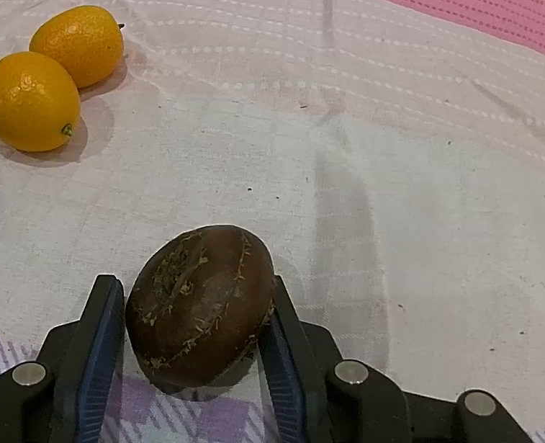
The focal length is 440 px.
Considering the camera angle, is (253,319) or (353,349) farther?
(353,349)

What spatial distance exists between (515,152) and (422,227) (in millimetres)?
77

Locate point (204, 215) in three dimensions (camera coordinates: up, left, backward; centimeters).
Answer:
(0.2, 2.2, -14.3)

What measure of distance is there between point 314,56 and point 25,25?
0.506 ft

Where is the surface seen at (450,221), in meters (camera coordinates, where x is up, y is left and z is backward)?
(-0.001, -0.066, -0.156)

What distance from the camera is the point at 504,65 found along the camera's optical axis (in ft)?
0.76

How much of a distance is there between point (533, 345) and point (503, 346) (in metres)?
0.01

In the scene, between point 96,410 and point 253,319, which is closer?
point 96,410

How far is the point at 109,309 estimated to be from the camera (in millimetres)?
98

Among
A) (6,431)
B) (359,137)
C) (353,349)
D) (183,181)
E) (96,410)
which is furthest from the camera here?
(359,137)

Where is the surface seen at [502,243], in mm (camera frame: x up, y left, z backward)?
(-10, -88, -154)

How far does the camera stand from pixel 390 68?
206 mm

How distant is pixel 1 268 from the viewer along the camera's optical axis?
12.1 cm

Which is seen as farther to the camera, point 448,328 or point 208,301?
point 448,328

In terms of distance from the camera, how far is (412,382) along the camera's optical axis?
0.395 ft

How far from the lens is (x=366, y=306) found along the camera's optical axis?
0.13 meters

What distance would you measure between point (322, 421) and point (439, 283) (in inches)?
3.20

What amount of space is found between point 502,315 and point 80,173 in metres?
0.16

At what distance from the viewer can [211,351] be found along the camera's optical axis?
0.310 ft

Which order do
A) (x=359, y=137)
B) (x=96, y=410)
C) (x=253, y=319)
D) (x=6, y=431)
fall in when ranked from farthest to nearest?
(x=359, y=137) → (x=253, y=319) → (x=96, y=410) → (x=6, y=431)

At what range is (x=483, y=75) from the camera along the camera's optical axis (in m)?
0.22

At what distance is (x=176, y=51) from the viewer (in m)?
0.19

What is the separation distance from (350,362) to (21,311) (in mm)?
93
